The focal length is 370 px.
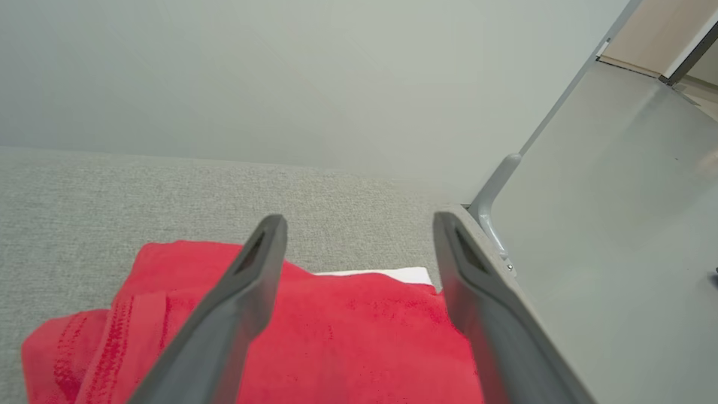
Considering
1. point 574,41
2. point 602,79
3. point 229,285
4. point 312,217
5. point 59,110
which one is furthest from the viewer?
point 602,79

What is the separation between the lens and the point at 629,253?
3.802 ft

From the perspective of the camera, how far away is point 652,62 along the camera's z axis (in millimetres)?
3006

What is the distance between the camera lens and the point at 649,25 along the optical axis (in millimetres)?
2748

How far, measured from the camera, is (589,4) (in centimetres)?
59.5

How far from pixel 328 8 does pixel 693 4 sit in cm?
357.5

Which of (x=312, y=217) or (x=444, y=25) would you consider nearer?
(x=312, y=217)

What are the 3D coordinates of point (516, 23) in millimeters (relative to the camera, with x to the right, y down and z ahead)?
(252, -284, 590)

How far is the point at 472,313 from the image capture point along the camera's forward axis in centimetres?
8.0

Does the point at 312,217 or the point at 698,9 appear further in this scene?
the point at 698,9

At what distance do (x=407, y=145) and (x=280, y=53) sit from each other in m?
0.30

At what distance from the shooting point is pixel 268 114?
1.947 ft

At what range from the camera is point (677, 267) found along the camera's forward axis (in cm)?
118.4

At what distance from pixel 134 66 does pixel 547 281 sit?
1002 mm

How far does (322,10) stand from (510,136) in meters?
0.47

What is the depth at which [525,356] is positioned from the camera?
0.212 feet

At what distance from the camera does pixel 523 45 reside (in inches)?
24.45

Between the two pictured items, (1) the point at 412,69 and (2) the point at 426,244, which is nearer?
(2) the point at 426,244

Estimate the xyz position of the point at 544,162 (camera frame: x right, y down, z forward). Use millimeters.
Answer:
(696, -147, 1410)

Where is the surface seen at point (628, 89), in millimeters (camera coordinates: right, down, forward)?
(1831, -763, 2529)

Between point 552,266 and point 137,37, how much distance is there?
41.58 inches

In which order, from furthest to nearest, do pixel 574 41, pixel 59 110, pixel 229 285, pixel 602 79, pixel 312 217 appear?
pixel 602 79, pixel 574 41, pixel 59 110, pixel 312 217, pixel 229 285

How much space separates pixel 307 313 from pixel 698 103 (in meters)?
3.92
